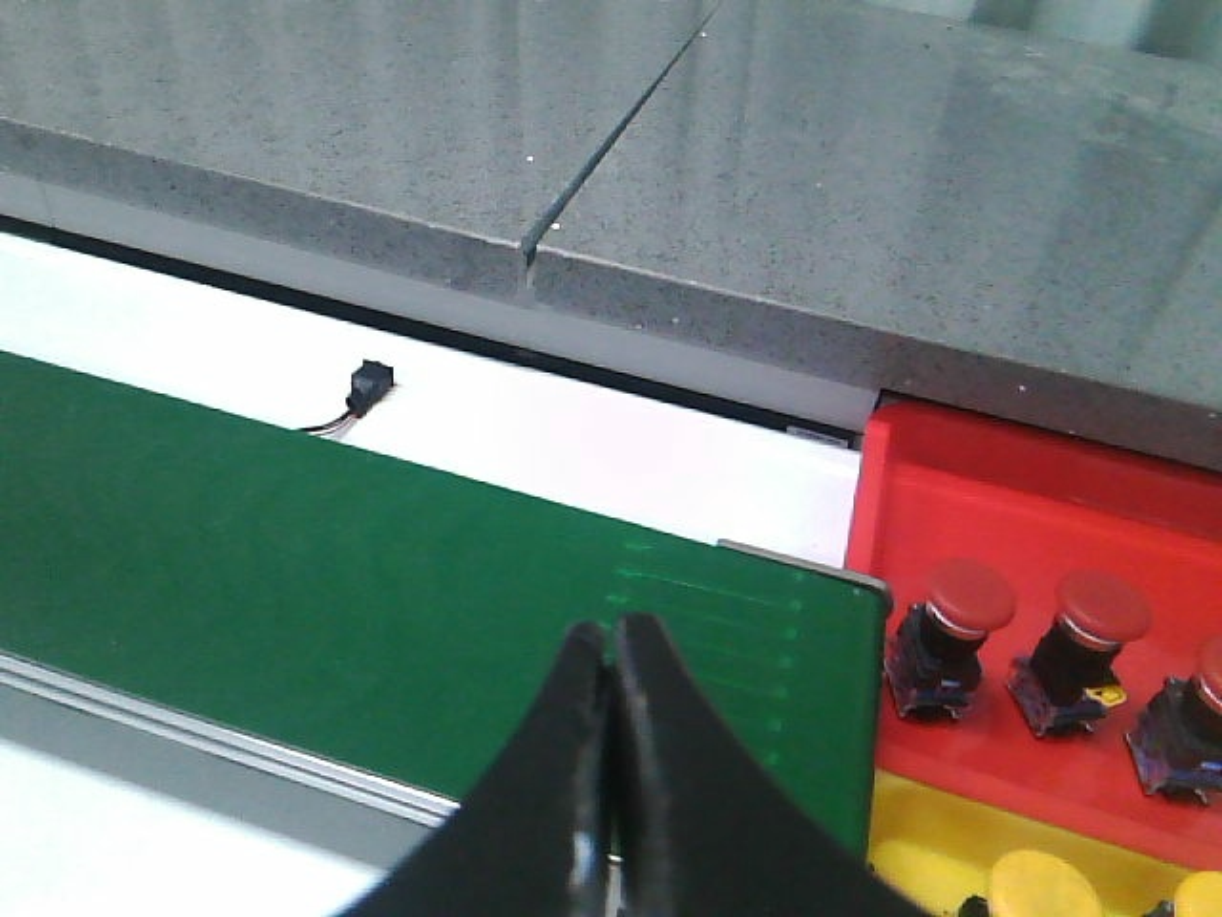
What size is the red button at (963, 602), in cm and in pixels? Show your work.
Physical size ≈ 3.4 cm
Opposite edges: (942, 624), (995, 571)
Size in pixels = sqrt((995 - 942)^2 + (624 - 571)^2) = 75 px
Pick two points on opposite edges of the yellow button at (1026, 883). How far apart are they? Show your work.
Physical size ≈ 3.3 cm
Opposite edges: (990, 883), (1089, 883)
Size in pixels = 1089 - 990 = 99 px
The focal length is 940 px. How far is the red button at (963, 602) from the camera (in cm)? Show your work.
Depth = focal length * physical size / size in pixels = 940 * 3.4 / 75 = 42.6 cm
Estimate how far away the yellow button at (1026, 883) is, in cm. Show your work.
Depth = focal length * physical size / size in pixels = 940 * 3.3 / 99 = 31.3 cm
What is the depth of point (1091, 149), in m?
0.760
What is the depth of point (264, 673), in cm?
35.5
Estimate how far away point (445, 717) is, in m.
0.348
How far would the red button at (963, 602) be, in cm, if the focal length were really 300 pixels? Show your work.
Depth = focal length * physical size / size in pixels = 300 * 3.4 / 75 = 13.6 cm
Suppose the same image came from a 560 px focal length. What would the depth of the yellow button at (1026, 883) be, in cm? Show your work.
Depth = focal length * physical size / size in pixels = 560 * 3.3 / 99 = 18.7 cm
